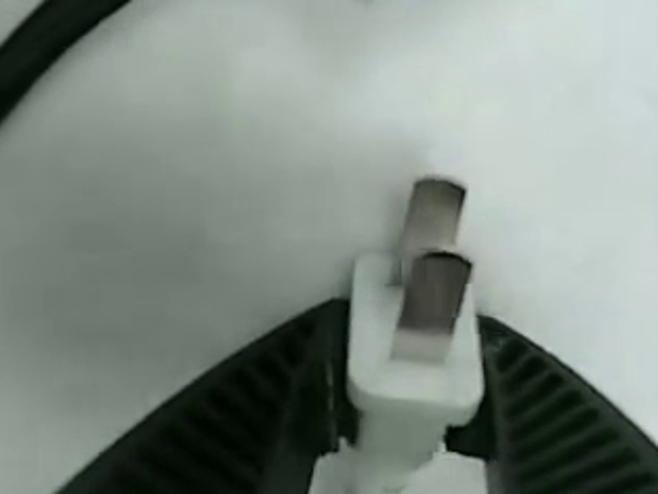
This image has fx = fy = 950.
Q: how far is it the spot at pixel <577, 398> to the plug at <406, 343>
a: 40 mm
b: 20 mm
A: b
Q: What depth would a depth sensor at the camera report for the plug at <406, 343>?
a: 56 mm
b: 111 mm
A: b
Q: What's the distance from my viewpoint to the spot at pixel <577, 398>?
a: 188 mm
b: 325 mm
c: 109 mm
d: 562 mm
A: c
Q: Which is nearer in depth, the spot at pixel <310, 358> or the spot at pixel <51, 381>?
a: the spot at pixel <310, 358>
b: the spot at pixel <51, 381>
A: a
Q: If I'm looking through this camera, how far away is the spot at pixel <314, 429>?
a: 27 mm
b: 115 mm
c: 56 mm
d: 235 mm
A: b
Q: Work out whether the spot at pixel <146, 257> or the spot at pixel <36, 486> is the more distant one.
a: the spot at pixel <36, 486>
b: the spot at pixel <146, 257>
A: a
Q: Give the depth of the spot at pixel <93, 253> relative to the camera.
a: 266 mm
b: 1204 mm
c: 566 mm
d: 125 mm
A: d
